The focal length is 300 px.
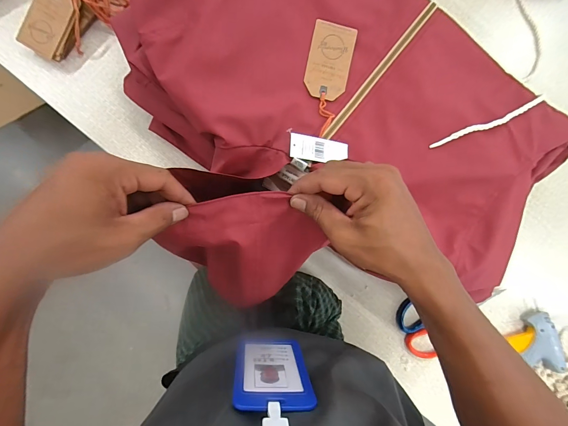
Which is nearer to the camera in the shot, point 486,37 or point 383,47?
point 383,47

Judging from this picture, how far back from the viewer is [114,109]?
1.565 feet

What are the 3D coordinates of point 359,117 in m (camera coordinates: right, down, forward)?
(0.104, -0.130, 0.412)

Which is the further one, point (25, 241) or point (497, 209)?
point (497, 209)

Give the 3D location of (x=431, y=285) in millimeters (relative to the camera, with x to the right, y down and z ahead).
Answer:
(110, 55, 226)

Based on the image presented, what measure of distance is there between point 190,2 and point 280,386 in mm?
440

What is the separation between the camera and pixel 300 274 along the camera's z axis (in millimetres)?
426

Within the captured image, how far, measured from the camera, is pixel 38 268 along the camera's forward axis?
183mm

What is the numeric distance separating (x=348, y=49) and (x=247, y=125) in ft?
0.584

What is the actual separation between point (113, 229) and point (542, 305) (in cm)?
66.5

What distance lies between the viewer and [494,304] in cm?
53.6

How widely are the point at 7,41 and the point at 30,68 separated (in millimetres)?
50

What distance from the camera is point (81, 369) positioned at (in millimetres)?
1087

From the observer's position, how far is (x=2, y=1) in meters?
0.475

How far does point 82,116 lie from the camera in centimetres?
47.1

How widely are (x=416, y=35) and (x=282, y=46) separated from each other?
18.5cm

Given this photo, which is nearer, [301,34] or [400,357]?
[301,34]

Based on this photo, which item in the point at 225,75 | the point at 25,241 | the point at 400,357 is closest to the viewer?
the point at 25,241

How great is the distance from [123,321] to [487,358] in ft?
4.098

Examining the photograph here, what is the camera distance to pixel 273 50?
0.391 m

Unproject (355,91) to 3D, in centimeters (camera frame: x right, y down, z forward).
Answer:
(9.8, -16.8, 41.5)

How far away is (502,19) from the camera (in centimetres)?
55.2

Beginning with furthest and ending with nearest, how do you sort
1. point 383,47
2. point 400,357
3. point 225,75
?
1. point 400,357
2. point 383,47
3. point 225,75
